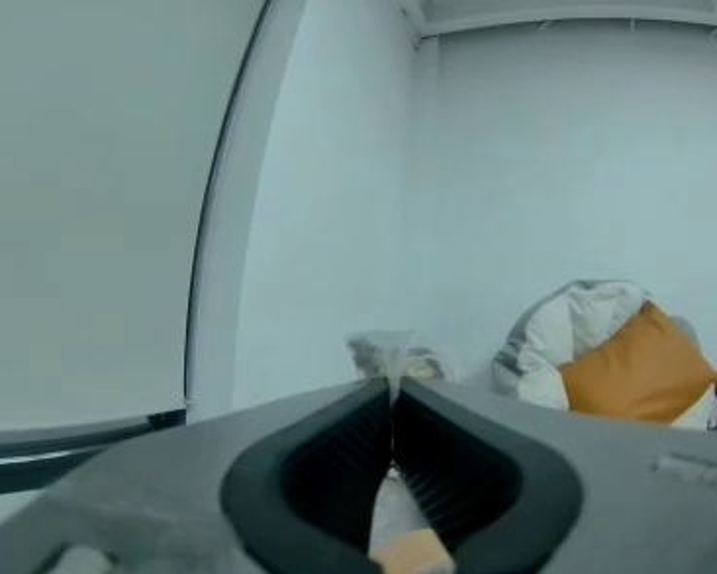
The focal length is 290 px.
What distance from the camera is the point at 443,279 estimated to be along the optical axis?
4.905ft

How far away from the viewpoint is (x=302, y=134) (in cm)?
82.8

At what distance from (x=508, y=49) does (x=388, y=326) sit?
5.855ft

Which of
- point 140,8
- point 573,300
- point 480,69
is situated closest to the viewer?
point 140,8

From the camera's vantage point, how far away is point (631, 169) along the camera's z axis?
1.030 m

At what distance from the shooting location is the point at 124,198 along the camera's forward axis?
2.005ft

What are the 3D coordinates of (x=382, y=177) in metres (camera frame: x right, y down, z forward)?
(0.114, -0.518, 1.324)

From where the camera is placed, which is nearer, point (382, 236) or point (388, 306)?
point (382, 236)

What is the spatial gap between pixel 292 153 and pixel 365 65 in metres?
0.648

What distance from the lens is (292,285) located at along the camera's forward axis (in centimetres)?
91.3

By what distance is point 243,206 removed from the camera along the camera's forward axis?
754mm

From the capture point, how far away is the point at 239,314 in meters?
0.754

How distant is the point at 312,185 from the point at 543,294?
45.56 inches

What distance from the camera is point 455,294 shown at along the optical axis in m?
1.467

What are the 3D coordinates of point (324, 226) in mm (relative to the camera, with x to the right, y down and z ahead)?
(-120, -206, 997)

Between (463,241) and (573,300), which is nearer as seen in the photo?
(573,300)

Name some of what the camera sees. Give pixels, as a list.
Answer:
- thin pale scrap (390, 357)

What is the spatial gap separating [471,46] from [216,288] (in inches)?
76.20
